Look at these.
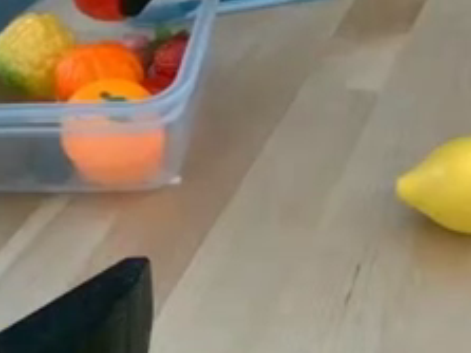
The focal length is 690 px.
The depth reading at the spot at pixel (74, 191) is thirty-six centimetres.
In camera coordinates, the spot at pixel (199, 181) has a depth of thirty-six centimetres.
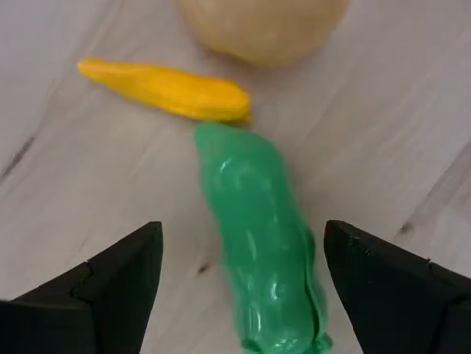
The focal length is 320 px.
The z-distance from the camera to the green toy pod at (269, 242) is ten centimetres.
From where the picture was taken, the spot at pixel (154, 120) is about twelve centimetres away.
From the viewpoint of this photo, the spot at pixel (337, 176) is twelve centimetres away.
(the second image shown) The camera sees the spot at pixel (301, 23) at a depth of nine centimetres.
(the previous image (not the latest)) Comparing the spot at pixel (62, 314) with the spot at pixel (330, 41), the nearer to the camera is the spot at pixel (62, 314).
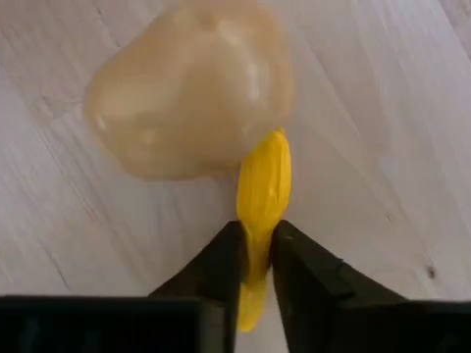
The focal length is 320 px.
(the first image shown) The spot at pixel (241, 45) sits forty-five centimetres from the camera.
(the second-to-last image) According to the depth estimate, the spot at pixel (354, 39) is twelve centimetres from the camera.
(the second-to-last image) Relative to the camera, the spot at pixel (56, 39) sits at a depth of twelve centimetres.
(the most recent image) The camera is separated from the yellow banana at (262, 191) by nine centimetres.
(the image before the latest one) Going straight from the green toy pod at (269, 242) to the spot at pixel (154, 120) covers six centimetres.
